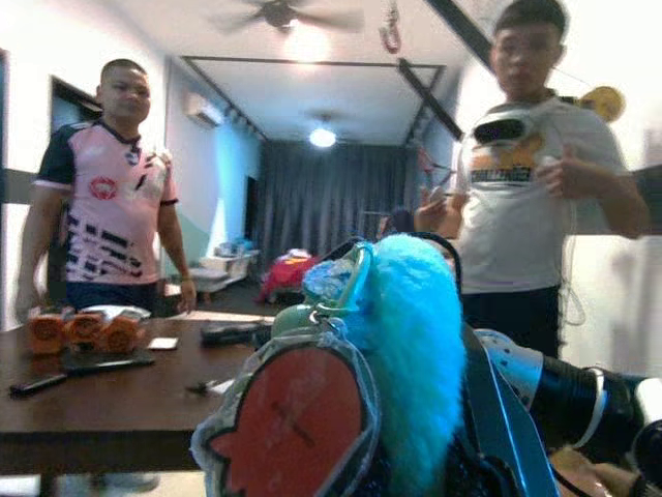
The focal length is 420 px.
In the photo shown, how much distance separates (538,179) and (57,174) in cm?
129.7

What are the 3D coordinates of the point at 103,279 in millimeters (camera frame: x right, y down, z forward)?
(-713, 96, 1290)

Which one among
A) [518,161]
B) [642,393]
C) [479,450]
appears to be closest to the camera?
[479,450]

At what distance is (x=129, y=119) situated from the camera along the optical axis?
4.070 feet

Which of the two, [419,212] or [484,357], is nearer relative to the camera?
[484,357]

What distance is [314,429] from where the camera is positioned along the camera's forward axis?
6.6 cm

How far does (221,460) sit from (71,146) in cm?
139.6

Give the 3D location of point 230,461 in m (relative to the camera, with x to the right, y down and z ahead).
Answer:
(-0.016, 0.033, 0.065)

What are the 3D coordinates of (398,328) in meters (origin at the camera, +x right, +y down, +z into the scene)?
(0.012, 0.015, 0.077)

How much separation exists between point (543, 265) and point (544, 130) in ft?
1.083

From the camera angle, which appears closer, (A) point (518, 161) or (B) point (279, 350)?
(B) point (279, 350)

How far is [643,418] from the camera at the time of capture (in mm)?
288

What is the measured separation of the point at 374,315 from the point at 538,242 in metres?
1.086

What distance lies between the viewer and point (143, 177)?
131.6 cm

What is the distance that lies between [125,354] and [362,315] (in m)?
0.940

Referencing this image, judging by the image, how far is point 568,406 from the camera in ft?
0.995

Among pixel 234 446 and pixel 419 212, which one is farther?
pixel 419 212

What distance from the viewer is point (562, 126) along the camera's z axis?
1.005 m

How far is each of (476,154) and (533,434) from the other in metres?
1.133

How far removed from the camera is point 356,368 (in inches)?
2.63

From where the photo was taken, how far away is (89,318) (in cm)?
86.1

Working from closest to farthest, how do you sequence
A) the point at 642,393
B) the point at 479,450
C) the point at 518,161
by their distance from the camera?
the point at 479,450 < the point at 642,393 < the point at 518,161

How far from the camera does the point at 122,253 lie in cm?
130.7
